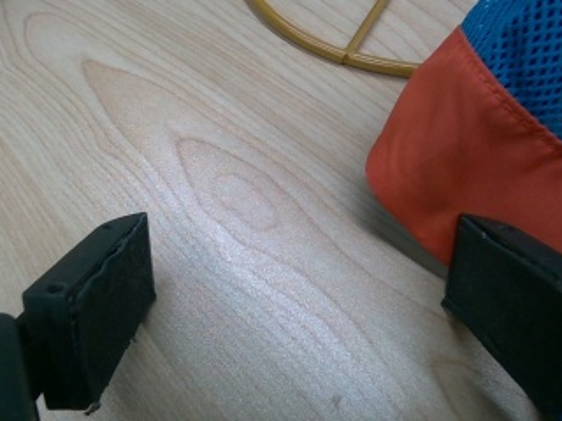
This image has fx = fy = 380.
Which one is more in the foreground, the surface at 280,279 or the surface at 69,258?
surface at 69,258
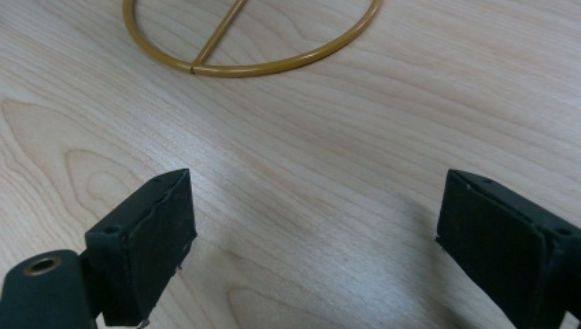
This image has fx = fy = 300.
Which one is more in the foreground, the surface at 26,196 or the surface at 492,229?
surface at 492,229
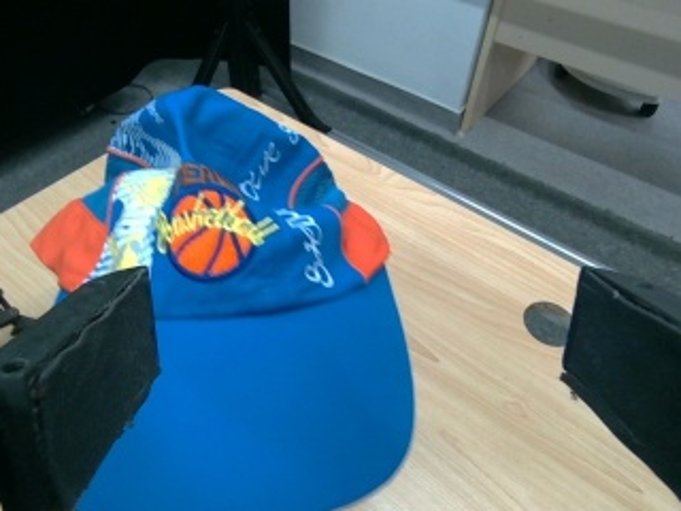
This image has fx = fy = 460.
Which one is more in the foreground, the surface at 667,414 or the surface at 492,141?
surface at 667,414
